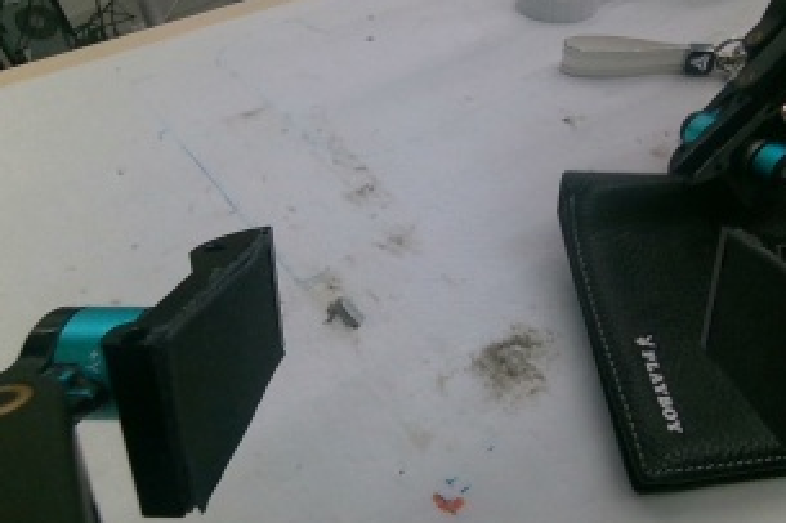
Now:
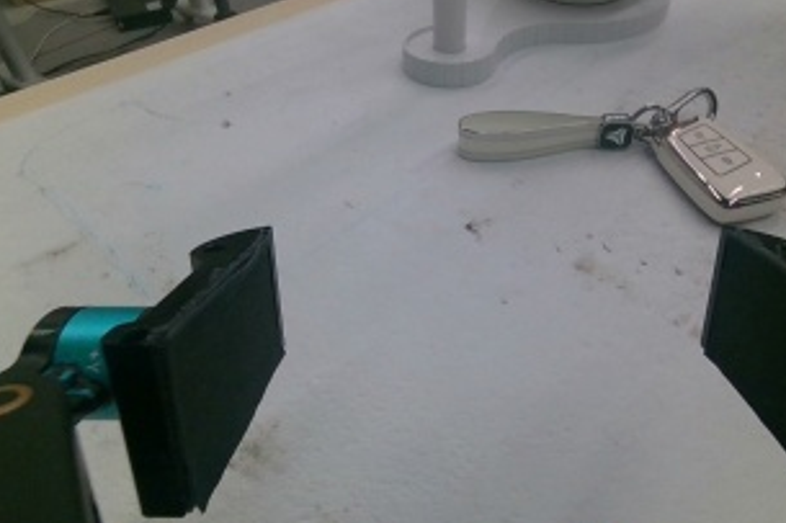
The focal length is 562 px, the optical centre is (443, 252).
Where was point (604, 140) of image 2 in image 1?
[688, 65]
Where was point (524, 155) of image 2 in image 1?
[617, 74]
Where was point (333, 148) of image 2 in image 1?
[457, 60]
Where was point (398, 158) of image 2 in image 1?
[509, 70]
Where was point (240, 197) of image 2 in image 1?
[383, 88]
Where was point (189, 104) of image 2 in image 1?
[340, 23]
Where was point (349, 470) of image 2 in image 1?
[466, 257]
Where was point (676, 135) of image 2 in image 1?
hidden
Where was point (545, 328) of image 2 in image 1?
hidden
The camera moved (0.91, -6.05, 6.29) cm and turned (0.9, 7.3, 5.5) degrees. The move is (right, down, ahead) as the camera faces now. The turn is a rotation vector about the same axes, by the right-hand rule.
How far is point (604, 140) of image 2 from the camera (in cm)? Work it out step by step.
In image 1: (688, 65)
Lens distortion: small
With the camera's turn undone = (688, 65) rotated by (-0.9, -7.3, -5.5) degrees = (589, 64)
Disparity in y = 64 - 140 = -76 px
Pixels from centre = 64 - 252 = -188 px
Depth = (focal length · move down - pixels from centre · move ahead) / disparity = (562 · (-6.05) - (-188) · 6.29) / (-76) = (-3400.1 - (-1182.52)) / (-76) = -2217.58 / (-76) = 29.2 cm
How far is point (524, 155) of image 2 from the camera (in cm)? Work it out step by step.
In image 1: (617, 74)
Lens distortion: small
With the camera's turn undone = (617, 74) rotated by (-0.9, -7.3, -5.5) degrees = (524, 77)
Disparity in y = 77 - 155 = -78 px
Pixels from centre = 77 - 252 = -175 px
Depth = (focal length · move down - pixels from centre · move ahead) / disparity = (562 · (-6.05) - (-175) · 6.29) / (-78) = (-3400.1 - (-1100.75)) / (-78) = -2299.35 / (-78) = 29.5 cm
